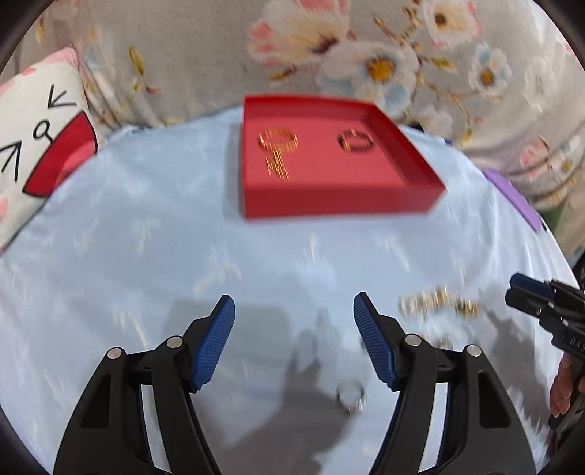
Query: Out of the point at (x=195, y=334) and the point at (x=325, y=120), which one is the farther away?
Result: the point at (x=325, y=120)
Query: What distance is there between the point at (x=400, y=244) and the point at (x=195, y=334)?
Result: 21.7 cm
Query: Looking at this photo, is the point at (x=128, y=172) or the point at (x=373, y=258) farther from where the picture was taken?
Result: the point at (x=128, y=172)
